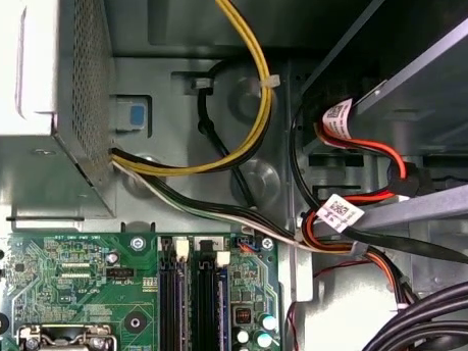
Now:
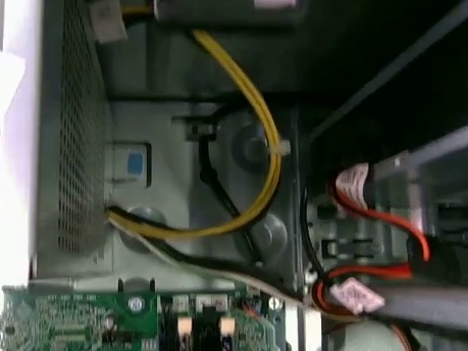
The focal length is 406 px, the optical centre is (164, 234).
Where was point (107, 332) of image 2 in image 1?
[111, 269]
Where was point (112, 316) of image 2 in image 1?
[115, 255]
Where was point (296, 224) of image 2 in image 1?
[288, 171]
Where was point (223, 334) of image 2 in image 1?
[219, 266]
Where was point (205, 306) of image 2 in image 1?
[202, 245]
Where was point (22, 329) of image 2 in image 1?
[31, 266]
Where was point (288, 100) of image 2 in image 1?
[281, 55]
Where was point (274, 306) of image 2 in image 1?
[267, 246]
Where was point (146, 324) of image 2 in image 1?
[147, 263]
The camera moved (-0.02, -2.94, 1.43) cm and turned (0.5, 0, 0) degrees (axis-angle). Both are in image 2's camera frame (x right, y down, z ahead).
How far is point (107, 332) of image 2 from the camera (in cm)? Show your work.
Same point in image 1: (111, 269)
Lens distortion: small
With the camera's turn undone = (111, 269) rotated by (-0.5, 0, 0) degrees = (111, 273)
Disparity in y = 273 − 332 = -59 px
Pixels from centre = 273 − 234 = 39 px
Depth = (focal length × move down − pixels from centre × move ahead) ÷ disparity = (406 × (-2.94) − 39 × 1.43) ÷ (-59) = (-1193.64 − 55.77) ÷ (-59) = -1249.41 ÷ (-59) = 21.2 cm
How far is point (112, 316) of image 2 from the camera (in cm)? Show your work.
Same point in image 1: (115, 255)
Lens distortion: small
With the camera's turn undone = (115, 255) rotated by (-0.5, 0, 0) degrees = (115, 259)
Disparity in y = 259 − 316 = -57 px
Pixels from centre = 259 − 234 = 25 px
Depth = (focal length × move down − pixels from centre × move ahead) ÷ disparity = (406 × (-2.94) − 25 × 1.43) ÷ (-57) = (-1193.64 − 35.75) ÷ (-57) = -1229.39 ÷ (-57) = 21.6 cm
